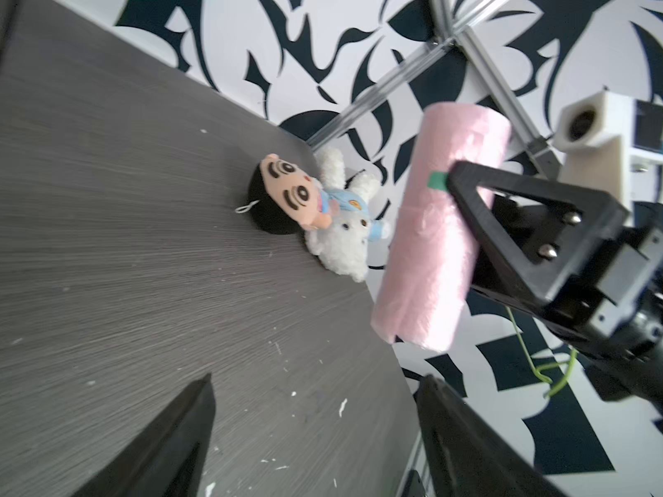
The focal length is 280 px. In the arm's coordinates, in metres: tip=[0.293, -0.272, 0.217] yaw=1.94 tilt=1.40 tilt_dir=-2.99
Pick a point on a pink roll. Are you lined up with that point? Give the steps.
Pink roll: pixel (465, 131)
Going straight down, the gripper lands at: (74, 474)
Error right in the picture ~ 0.026 m
Error up in the picture ~ 0.117 m
Picture right, in the arm's axes = (cos(yaw), sin(yaw)) = (cos(1.94), sin(1.94)) = (-0.361, 0.933)
Picture up, in the arm's axes = (-sin(yaw), cos(yaw)) = (-0.933, -0.361)
Move = error right * picture right + error up * picture up = 0.026 * (-0.361, 0.933) + 0.117 * (-0.933, -0.361) = (-0.119, -0.018) m
Target = tip + move = (0.293, -0.272) + (-0.119, -0.018) = (0.174, -0.290) m
Distance to move = sqrt((-0.119)**2 + (-0.018)**2) = 0.120 m
Lined up (within 0.02 m)? 0.120 >= 0.02, so no
